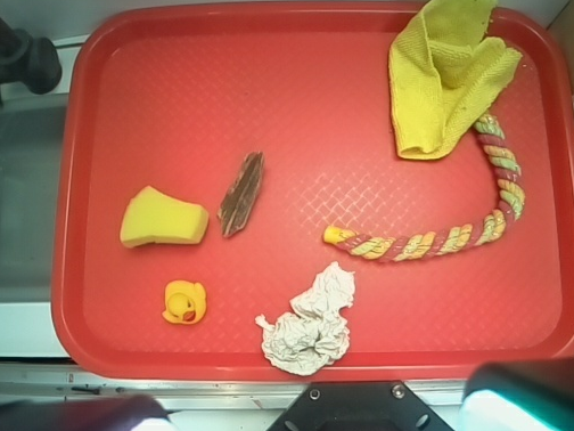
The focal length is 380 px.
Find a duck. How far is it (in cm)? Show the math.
Pixel: (183, 300)
Endpoints: (185, 281), (185, 324)
Apparent span = 324 − 281 = 43 px
Actual span ≈ 3.1 cm
Depth = focal length × actual span ÷ apparent span = 380 × 3.1 ÷ 43 = 27.4 cm
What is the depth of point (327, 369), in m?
0.264
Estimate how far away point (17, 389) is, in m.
0.288
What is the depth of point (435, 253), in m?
0.278
